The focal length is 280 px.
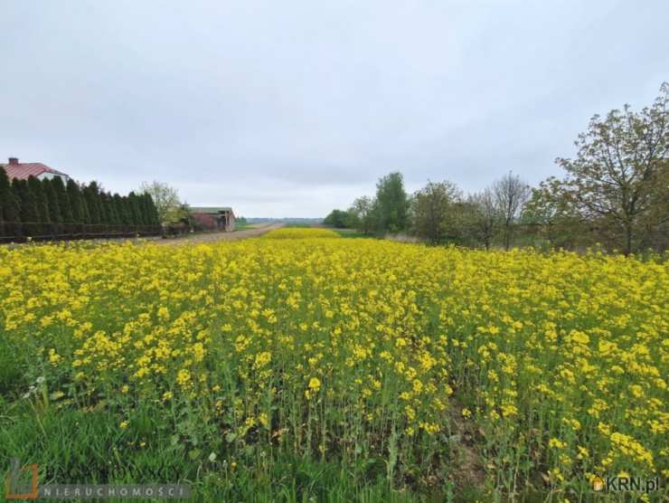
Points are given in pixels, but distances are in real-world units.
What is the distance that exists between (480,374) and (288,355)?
2565 millimetres

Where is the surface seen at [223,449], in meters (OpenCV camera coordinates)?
(-1.07, 1.91, 2.69)

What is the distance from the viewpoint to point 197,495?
2.03m

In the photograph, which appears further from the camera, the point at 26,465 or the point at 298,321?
the point at 298,321

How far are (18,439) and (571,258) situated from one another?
11.8 meters

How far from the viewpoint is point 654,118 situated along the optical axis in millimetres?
12945

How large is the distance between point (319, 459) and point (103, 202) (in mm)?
39580

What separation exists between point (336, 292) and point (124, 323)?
3.10 metres

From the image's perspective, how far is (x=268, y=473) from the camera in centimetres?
234

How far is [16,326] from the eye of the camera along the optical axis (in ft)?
11.9

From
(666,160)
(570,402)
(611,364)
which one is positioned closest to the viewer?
(570,402)

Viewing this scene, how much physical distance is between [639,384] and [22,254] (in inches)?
473

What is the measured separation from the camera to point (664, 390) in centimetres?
291

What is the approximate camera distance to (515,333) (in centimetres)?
401

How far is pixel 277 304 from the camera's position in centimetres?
488

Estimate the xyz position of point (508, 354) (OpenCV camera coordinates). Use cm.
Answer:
(225, 133, 360)

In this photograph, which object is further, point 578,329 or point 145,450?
point 578,329

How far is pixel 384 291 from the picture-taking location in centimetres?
516

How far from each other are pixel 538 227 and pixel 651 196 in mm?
5504

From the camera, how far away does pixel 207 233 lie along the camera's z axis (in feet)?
182

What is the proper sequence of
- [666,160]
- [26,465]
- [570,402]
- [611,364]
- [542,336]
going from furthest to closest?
[666,160], [542,336], [611,364], [570,402], [26,465]

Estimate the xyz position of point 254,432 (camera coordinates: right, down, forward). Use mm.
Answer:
(-867, 1965, 3012)
